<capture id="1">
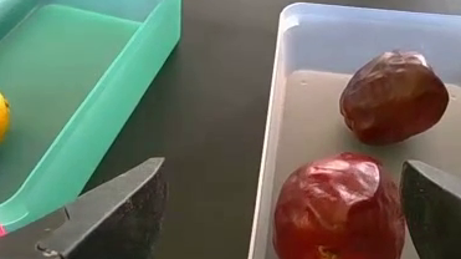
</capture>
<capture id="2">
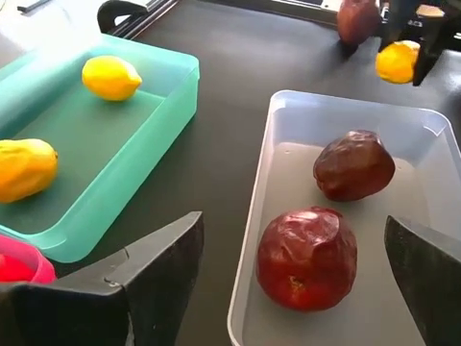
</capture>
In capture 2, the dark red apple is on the right.
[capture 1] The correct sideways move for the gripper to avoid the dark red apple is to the left.
